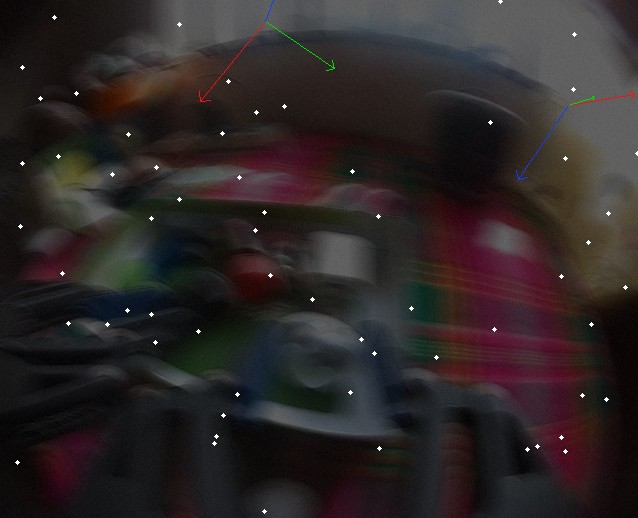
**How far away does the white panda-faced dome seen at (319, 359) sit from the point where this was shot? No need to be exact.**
12 cm.

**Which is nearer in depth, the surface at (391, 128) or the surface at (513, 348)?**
The surface at (513, 348).

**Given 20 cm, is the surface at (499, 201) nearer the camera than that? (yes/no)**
No.

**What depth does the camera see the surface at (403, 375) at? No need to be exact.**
8 cm.

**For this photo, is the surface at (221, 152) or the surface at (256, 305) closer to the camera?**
The surface at (256, 305).

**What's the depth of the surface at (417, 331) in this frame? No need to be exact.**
15 cm.

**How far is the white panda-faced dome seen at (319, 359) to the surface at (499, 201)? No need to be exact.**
34 cm.

